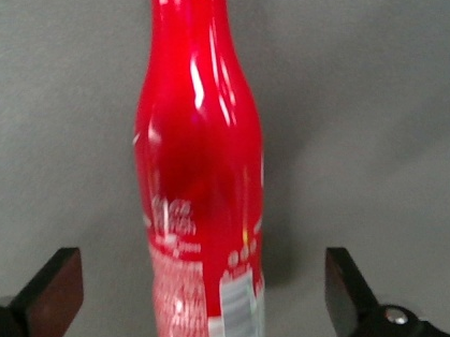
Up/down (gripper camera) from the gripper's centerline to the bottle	Up.
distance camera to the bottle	14.0 centimetres.
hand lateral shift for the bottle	Right by 0.1 centimetres.
